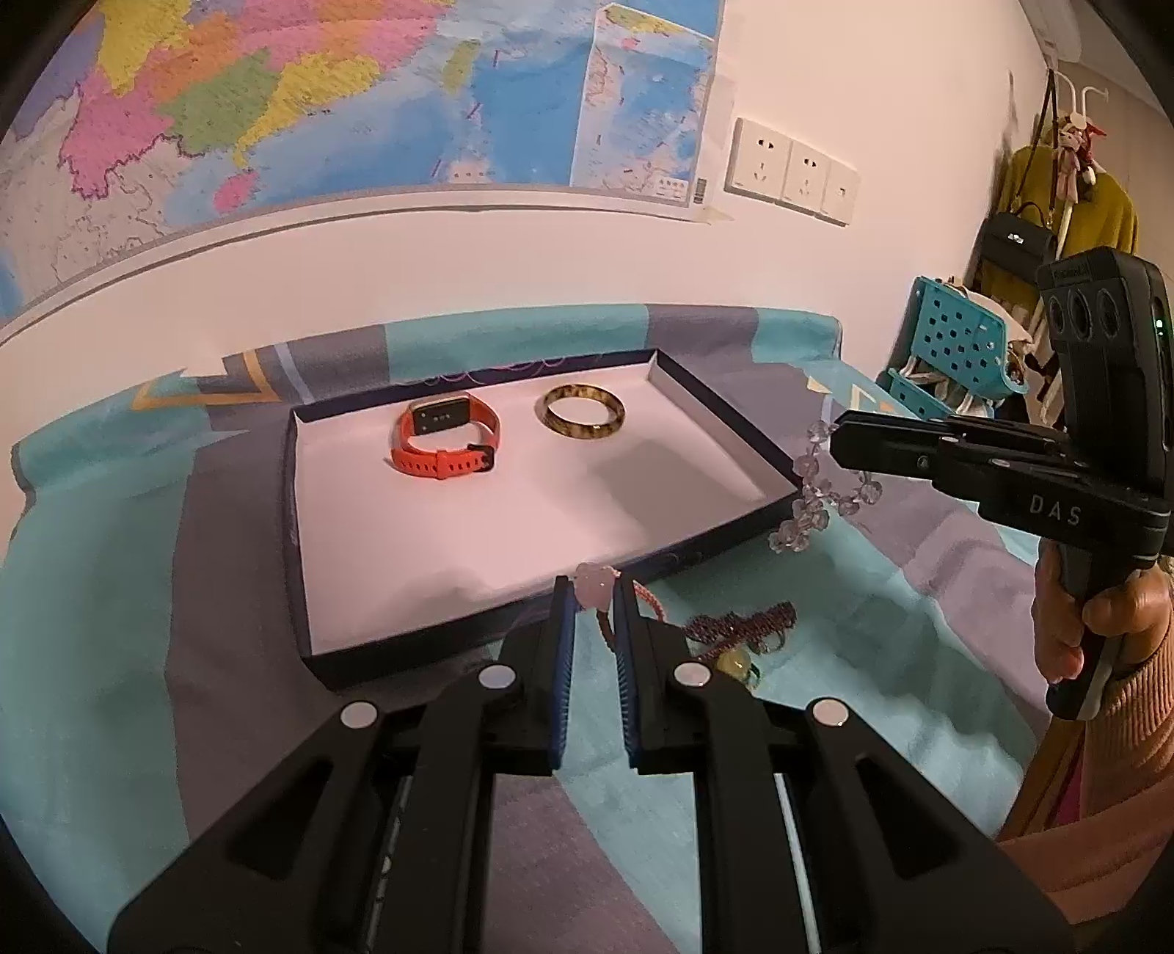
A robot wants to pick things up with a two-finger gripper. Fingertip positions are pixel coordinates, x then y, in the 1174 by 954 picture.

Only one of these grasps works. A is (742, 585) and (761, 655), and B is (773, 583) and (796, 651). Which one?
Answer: B

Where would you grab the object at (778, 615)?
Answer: [[762, 580], [804, 655]]

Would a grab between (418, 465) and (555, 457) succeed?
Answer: No

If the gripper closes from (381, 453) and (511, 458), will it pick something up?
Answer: Yes

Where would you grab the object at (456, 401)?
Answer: [[384, 447], [514, 437]]

